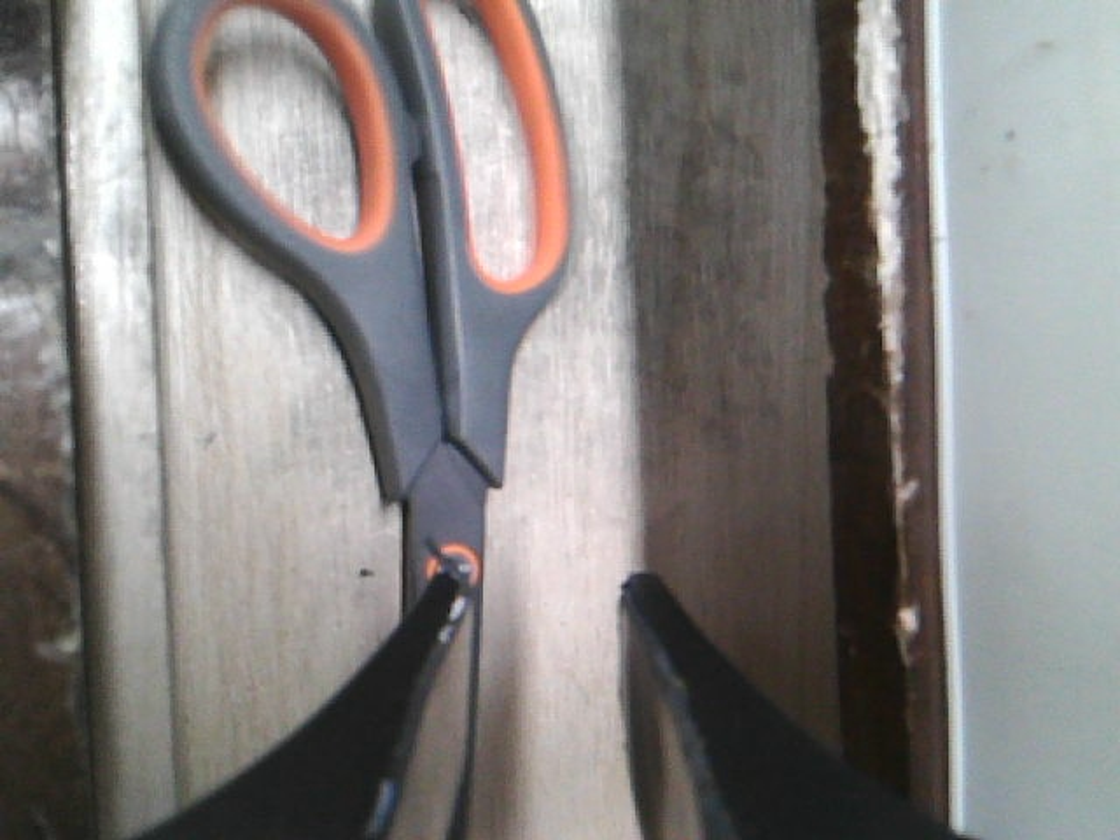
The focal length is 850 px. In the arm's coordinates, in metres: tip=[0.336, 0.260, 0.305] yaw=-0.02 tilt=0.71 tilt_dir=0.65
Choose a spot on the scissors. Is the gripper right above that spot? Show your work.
Scissors: pixel (426, 324)
Going straight down, the gripper lands at: (389, 582)
Offset right in the image ~ 0.006 m
Offset up in the image ~ 0.051 m
Image right, in the arm's axes = (cos(yaw), sin(yaw)) = (cos(-0.02), sin(-0.02)) = (1.000, -0.020)
Image up, in the arm's axes = (-sin(yaw), cos(yaw)) = (0.020, 1.000)
Move = offset right * image right + offset up * image up = 0.006 * (1.000, -0.020) + 0.051 * (0.020, 1.000) = (0.007, 0.051) m
New position = tip + move = (0.336, 0.260) + (0.007, 0.051) = (0.343, 0.311) m
Distance to move = sqrt(0.007**2 + 0.051**2) = 0.051 m
Lined up (within 0.02 m)? 0.051 >= 0.02, so no
